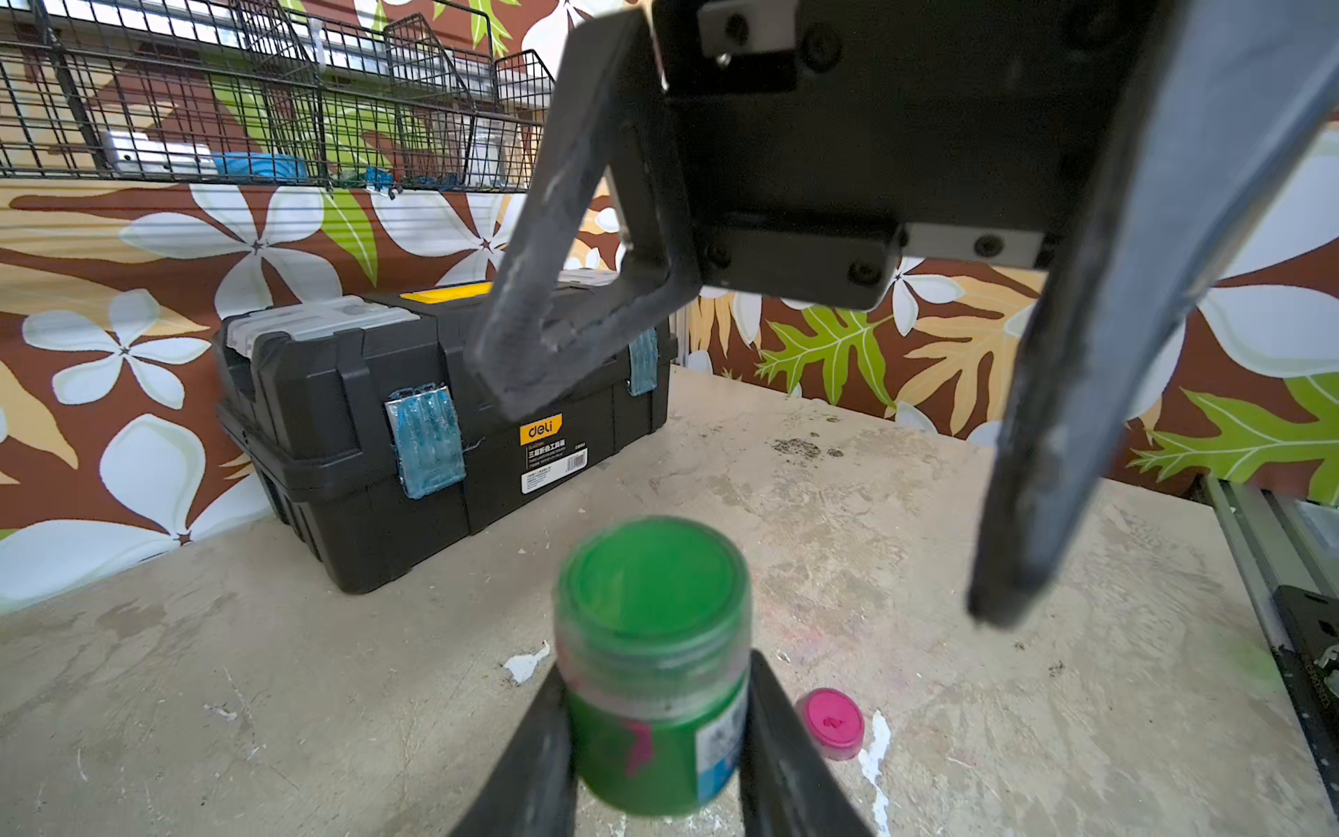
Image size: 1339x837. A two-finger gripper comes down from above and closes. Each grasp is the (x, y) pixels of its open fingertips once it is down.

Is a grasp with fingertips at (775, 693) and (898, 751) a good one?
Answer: Yes

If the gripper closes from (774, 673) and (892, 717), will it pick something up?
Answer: No

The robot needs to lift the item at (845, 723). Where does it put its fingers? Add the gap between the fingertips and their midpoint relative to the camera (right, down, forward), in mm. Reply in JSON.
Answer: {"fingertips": [[799, 734], [871, 712]], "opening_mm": 48, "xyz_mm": [99, 169, 272]}

